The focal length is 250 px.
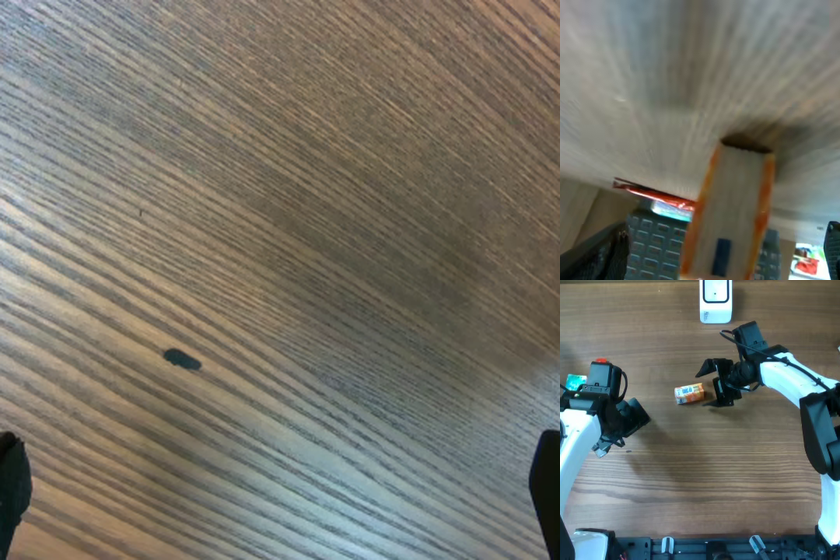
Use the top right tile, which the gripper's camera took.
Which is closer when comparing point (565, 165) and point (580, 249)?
point (580, 249)

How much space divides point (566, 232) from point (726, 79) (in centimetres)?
87.5

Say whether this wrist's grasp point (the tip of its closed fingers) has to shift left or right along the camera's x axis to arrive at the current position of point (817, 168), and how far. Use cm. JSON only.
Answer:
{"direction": "right", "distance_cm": 3.8}

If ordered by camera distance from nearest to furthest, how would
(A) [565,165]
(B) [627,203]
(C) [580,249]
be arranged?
(C) [580,249], (A) [565,165], (B) [627,203]

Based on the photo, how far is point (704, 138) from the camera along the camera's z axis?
0.340 feet

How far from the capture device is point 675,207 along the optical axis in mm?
375

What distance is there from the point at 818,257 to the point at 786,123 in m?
2.40

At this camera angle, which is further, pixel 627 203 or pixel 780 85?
pixel 627 203

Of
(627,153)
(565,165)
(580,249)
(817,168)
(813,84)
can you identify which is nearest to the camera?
(813,84)

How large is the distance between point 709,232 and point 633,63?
0.06 m

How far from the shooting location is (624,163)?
0.711 feet

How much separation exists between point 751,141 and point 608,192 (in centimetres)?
81.5

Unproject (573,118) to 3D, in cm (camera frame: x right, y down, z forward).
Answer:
(-6.1, -1.0, 13.0)

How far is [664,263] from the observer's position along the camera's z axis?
495 mm

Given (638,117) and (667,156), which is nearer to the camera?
(638,117)

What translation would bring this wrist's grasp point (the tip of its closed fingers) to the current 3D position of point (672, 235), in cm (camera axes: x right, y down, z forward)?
(-6.4, 15.8, 42.3)

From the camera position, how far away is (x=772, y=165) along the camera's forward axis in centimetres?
9.4

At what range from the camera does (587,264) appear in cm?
7.1

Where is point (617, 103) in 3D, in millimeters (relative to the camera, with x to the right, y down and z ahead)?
(-30, -13, 95)

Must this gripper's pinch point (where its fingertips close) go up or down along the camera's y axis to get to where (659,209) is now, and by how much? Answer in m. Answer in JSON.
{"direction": "down", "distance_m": 0.069}

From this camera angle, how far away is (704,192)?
93mm

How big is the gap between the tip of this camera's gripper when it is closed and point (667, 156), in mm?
68

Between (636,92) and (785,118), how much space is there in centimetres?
4.6

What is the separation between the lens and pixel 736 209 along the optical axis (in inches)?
3.48

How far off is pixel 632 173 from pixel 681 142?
160 mm

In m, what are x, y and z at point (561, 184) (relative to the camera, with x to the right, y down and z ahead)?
(-0.419, 0.136, 0.813)

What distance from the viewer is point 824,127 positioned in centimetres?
6.7
